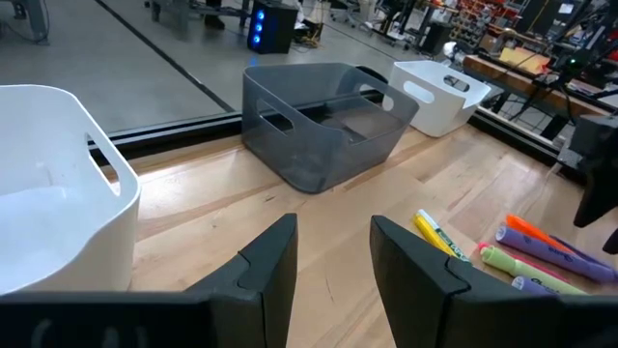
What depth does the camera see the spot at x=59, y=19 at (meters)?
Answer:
The depth is 2.827 meters.
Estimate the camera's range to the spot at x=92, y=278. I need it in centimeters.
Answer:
16.2 centimeters from the camera.
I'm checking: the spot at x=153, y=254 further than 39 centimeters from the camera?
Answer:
no
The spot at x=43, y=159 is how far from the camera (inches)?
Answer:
Roughly 9.1 inches.
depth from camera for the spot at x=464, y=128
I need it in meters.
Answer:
Maybe 0.634 meters.
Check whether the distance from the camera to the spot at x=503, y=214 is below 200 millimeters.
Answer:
no
